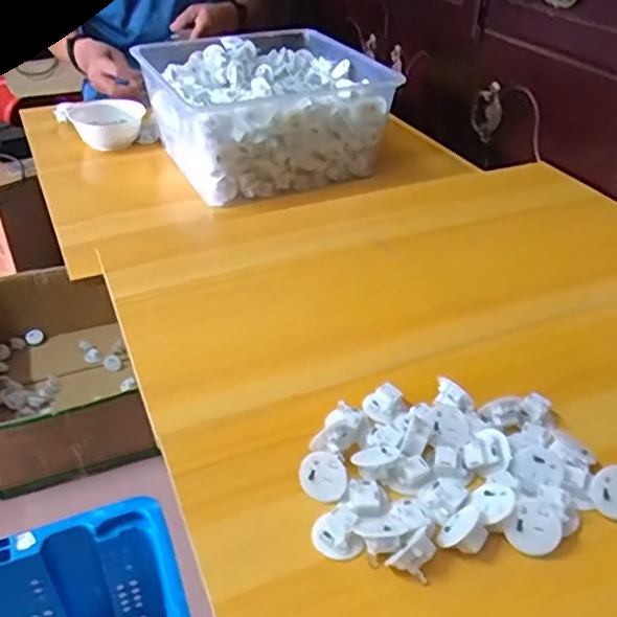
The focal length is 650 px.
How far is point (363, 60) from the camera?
0.94m

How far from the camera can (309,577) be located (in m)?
0.38

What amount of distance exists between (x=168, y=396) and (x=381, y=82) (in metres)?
0.56

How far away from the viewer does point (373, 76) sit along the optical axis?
0.91 m

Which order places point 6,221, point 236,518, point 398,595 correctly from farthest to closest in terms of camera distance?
point 6,221 > point 236,518 > point 398,595

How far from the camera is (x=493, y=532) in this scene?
398mm

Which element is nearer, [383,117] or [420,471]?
[420,471]

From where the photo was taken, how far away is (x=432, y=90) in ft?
3.91

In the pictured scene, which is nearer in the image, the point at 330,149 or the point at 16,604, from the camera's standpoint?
the point at 16,604

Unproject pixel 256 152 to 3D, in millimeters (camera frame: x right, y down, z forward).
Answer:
(-67, -201, 833)

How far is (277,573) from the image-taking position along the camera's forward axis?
15.14 inches

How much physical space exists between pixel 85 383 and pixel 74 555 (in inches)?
25.35

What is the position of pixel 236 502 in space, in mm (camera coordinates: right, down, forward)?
(-48, 129, 430)

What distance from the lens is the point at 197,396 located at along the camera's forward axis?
51.5cm

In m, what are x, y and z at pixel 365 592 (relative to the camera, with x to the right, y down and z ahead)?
(0.033, 0.164, 0.373)

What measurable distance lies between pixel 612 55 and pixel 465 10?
35.3 cm

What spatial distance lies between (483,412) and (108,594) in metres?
0.53

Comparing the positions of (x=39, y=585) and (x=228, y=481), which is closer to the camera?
(x=228, y=481)

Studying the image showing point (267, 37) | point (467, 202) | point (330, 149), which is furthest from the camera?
point (267, 37)

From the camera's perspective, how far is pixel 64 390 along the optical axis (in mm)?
1268

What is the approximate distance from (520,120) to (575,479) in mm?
653

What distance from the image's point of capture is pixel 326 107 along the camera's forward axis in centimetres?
83.6

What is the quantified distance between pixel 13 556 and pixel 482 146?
0.87 m
